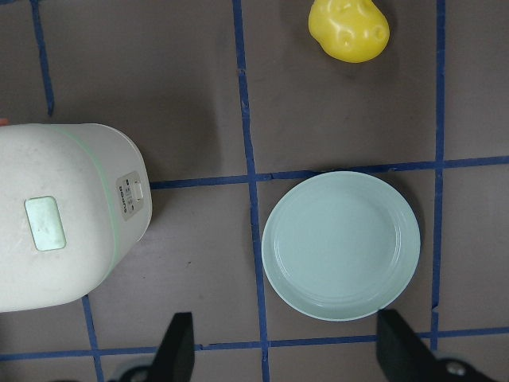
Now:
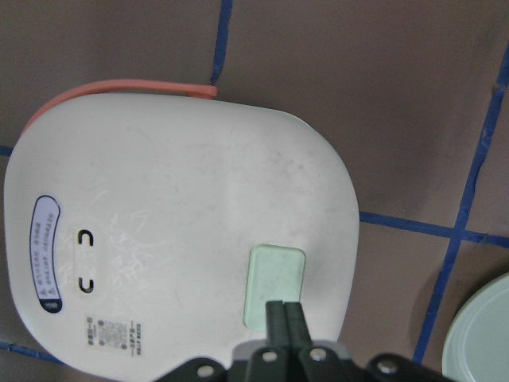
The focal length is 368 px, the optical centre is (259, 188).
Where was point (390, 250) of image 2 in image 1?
[211, 202]
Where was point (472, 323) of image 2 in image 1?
[279, 238]
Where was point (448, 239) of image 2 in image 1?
[247, 184]
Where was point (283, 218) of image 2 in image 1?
[34, 180]
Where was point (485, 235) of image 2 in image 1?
[270, 173]
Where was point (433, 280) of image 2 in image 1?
[248, 216]
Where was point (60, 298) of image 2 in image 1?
out of view
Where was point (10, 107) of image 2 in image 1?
out of view
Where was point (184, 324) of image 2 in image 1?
[3, 258]
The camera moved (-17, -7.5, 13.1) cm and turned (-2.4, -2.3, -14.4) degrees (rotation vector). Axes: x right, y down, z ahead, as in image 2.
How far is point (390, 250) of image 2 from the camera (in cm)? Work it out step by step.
Match in image 1: (211, 202)
Lens distortion: small
Without the rotation = (211, 202) rotated by (2.4, 2.3, 14.4) degrees = (226, 176)
Disparity in x = 226 − 390 = -164 px
Pixels from centre = 226 − 259 = -33 px
Depth = (focal length × move right − pixels from centre × move ahead) ÷ disparity = (368 × (-17) − (-33) × 13.1) ÷ (-164) = (-6256 − (-432.3)) ÷ (-164) = -5823.7 ÷ (-164) = 35.5 cm
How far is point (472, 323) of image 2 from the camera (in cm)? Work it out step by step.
Match in image 1: (279, 238)
Lens distortion: small
Without the rotation = (279, 238) rotated by (2.4, 2.3, 14.4) degrees = (282, 228)
Disparity in x = 282 − 472 = -190 px
Pixels from centre = 282 − 259 = 23 px
Depth = (focal length × move right − pixels from centre × move ahead) ÷ disparity = (368 × (-17) − 23 × 13.1) ÷ (-190) = (-6256 − 301.3) ÷ (-190) = -6557.3 ÷ (-190) = 34.5 cm
